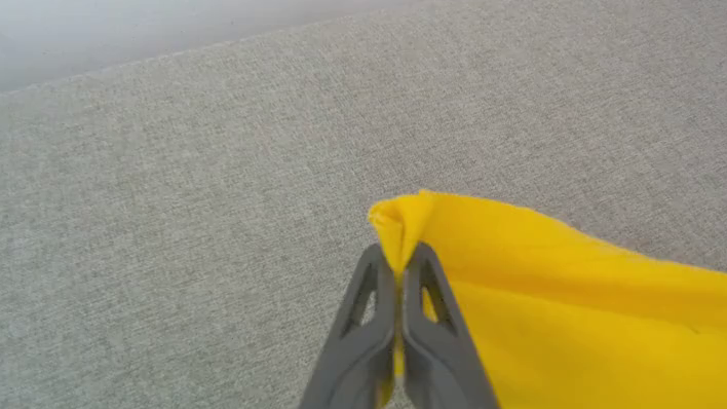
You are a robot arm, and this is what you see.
Compute the depth of the spot at pixel (48, 199) in camera coordinates.
[1] 98 millimetres [2] 195 millimetres [3] 775 millimetres [4] 388 millimetres
-> 2
Quick sanity check: the spot at pixel (227, 258) more than 300 millimetres out from the camera?
[1] No [2] Yes
-> 1
From the camera, how far is the spot at pixel (264, 143)?
[1] 559 millimetres [2] 910 millimetres [3] 343 millimetres [4] 211 millimetres
-> 4
What's the as-the-crow-flies distance from the spot at pixel (48, 199) to the spot at pixel (220, 369)?
[1] 696 millimetres [2] 181 millimetres [3] 355 millimetres [4] 93 millimetres
-> 4
